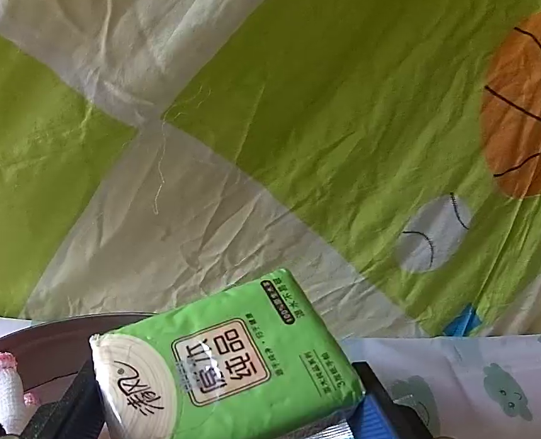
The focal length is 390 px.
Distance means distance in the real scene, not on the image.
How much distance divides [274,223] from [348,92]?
0.354 feet

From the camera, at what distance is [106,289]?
29.6 centimetres

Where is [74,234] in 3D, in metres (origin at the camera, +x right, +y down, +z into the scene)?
(-0.147, 0.009, 0.265)

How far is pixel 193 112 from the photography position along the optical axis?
9.06 inches

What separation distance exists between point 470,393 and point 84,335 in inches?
11.58

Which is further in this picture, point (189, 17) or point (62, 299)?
point (62, 299)

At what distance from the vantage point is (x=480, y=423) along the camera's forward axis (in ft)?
0.76

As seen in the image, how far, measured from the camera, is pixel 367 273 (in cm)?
30.0

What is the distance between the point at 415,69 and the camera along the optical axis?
0.781 feet

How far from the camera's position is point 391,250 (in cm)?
29.3

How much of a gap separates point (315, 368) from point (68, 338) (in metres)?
0.19

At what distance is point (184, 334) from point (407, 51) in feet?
0.75

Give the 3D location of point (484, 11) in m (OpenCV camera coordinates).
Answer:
(0.156, -0.153, 0.218)

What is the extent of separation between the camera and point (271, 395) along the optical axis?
90 millimetres

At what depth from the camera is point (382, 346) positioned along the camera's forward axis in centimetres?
30.1

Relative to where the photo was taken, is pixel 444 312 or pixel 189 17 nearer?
pixel 189 17

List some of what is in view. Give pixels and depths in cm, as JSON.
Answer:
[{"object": "quilt", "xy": [93, 97], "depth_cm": 20.8}, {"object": "green plastic tissue pack", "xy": [226, 398], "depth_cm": 8.9}]

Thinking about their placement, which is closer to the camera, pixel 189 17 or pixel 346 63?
pixel 189 17
